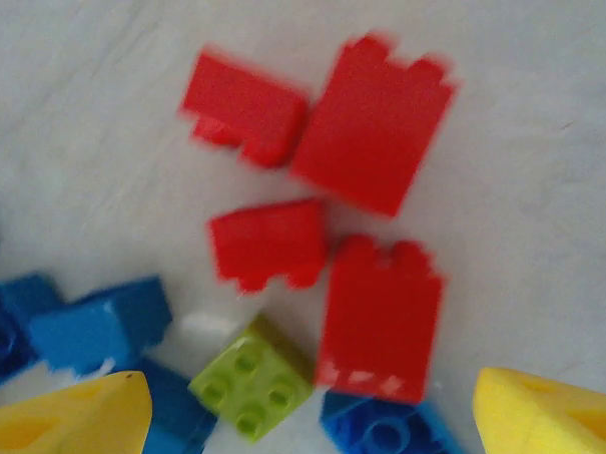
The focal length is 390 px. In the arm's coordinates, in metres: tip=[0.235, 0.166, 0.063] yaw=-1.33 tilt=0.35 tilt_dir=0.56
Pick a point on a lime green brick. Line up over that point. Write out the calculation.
Lime green brick: pixel (250, 386)
Where the gripper would land: (318, 353)
Error right in the picture ≈ -0.024 m
Error up in the picture ≈ -0.018 m
Picture right, in the arm's axes = (cos(yaw), sin(yaw)) = (cos(-1.33), sin(-1.33)) = (0.238, -0.971)
Picture up, in the arm's axes = (-sin(yaw), cos(yaw)) = (0.971, 0.238)
Move = error right × picture right + error up × picture up = -0.024 × (0.238, -0.971) + (-0.018) × (0.971, 0.238) = (-0.023, 0.019) m
New position = tip + move = (0.235, 0.166) + (-0.023, 0.019) = (0.212, 0.185) m
Distance to move = √((-0.023)² + 0.019²) = 0.030 m
Lined up to begin with (within 0.02 m)? 0.030 ≥ 0.02, so no
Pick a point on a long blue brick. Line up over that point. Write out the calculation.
Long blue brick: pixel (394, 446)
Where the gripper would land: (318, 353)
Error right in the picture ≈ 0.023 m
Error up in the picture ≈ -0.036 m
Picture right, in the arm's axes = (cos(yaw), sin(yaw)) = (cos(-1.33), sin(-1.33)) = (0.238, -0.971)
Picture up, in the arm's axes = (-sin(yaw), cos(yaw)) = (0.971, 0.238)
Move = error right × picture right + error up × picture up = 0.023 × (0.238, -0.971) + (-0.036) × (0.971, 0.238) = (-0.029, -0.031) m
New position = tip + move = (0.235, 0.166) + (-0.029, -0.031) = (0.206, 0.135) m
Distance to move = √((-0.029)² + (-0.031)²) = 0.042 m
Lined up to begin with (within 0.02 m)? 0.042 ≥ 0.02, so no
